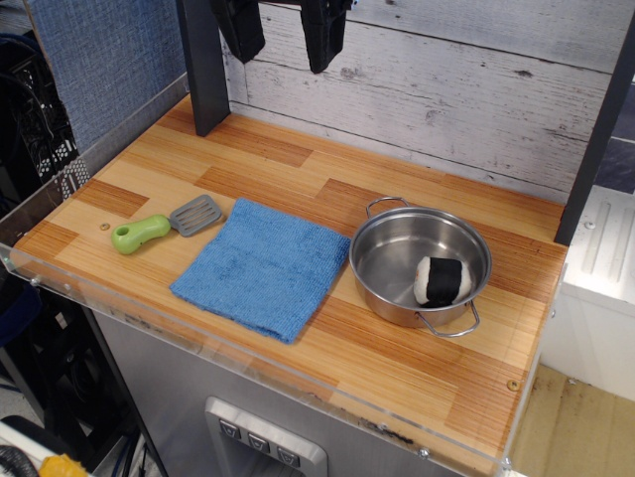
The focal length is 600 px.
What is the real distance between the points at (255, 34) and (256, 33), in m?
0.001
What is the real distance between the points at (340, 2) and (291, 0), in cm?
3.2
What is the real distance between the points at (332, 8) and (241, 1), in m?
0.06
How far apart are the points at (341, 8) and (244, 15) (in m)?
0.07
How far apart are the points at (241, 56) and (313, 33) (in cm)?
6.1
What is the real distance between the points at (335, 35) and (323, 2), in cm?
3.8
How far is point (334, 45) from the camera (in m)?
0.37
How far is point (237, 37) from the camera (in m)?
0.37
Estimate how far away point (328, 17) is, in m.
0.34
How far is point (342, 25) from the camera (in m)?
0.36
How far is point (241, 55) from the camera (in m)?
0.38
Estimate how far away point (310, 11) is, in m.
0.33
